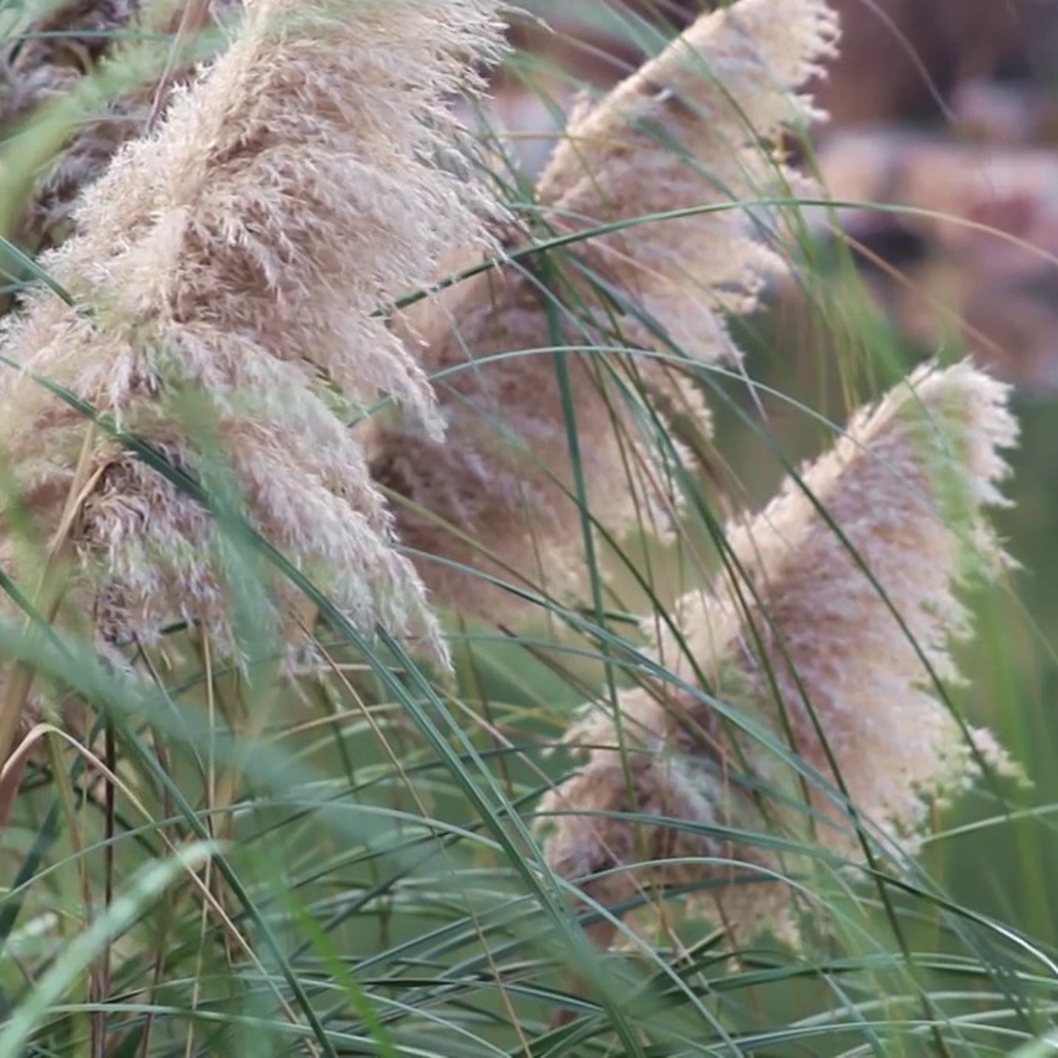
Say the depth of the cream colored plume at (808, 660). Round it. Use a full sentence.
By my estimate, the cream colored plume at (808, 660) is 2.2 m from the camera.
How much distance separates the camera from the surface at (247, 140)? Round it. Use a full sentence.
From the viewpoint of this photo, the surface at (247, 140) is 2.0 m away.
For this image, determine the depth of the surface at (538, 545). Round it. Use a full sentence.
The picture puts the surface at (538, 545) at a depth of 2.2 m.
Estimate the distance from the camera to the surface at (263, 432). Round it. Use a full sentence.
The surface at (263, 432) appears at a camera distance of 2.0 m.
Give the depth of the surface at (329, 309) relative to the camera. Round it. Use a full sentence.
The surface at (329, 309) has a depth from the camera of 2.0 m.
